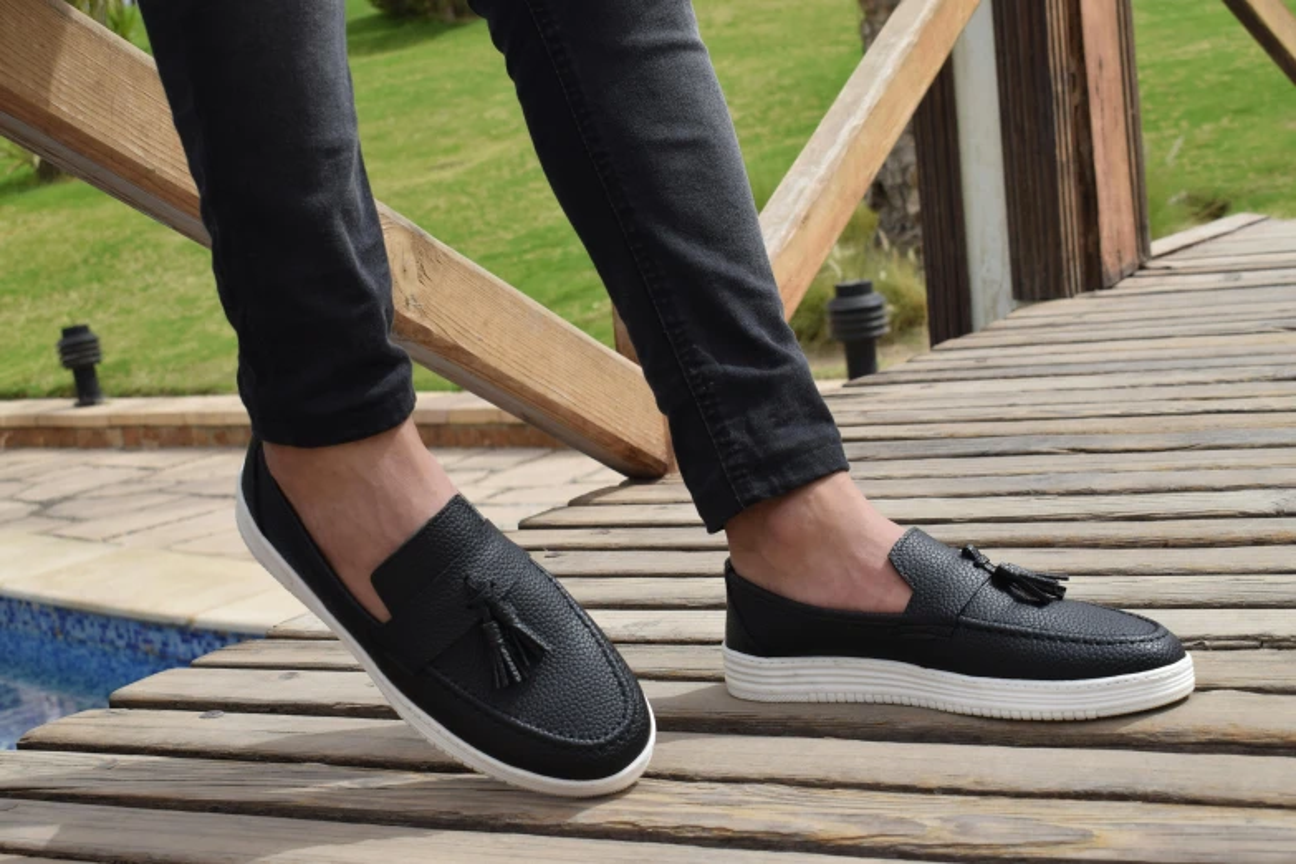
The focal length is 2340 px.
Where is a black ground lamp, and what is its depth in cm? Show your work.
Pixel: (858, 325)
Edges: (854, 282), (861, 374)
Size in the image = sqrt((861 - 854)**2 + (374 - 282)**2) = 92 px
Real size ~ 17.5 cm
Distance = focal length * real size / size in the image = 2340 * 17.5 / 92 = 445.1 cm
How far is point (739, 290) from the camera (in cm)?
141.9
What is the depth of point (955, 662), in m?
1.431
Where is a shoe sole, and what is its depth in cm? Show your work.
Pixel: (952, 689)
Edges: (727, 676), (1190, 692)
Size in the image = sqrt((1190 - 727)**2 + (692 - 676)**2) = 463 px
Real size ~ 28.5 cm
Distance = focal length * real size / size in the image = 2340 * 28.5 / 463 = 144.0 cm
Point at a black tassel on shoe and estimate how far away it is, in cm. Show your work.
Pixel: (1020, 578)
Edges: (964, 555), (1061, 596)
Size in the image = sqrt((1061 - 964)**2 + (596 - 555)**2) = 105 px
Real size ~ 6.6 cm
Distance = focal length * real size / size in the image = 2340 * 6.6 / 105 = 147.1 cm
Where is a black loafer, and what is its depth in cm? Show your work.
Pixel: (955, 644)
Edges: (727, 634), (1190, 657)
Size in the image = sqrt((1190 - 727)**2 + (657 - 634)**2) = 464 px
Real size ~ 28.5 cm
Distance = focal length * real size / size in the image = 2340 * 28.5 / 464 = 143.7 cm
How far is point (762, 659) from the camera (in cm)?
148.1
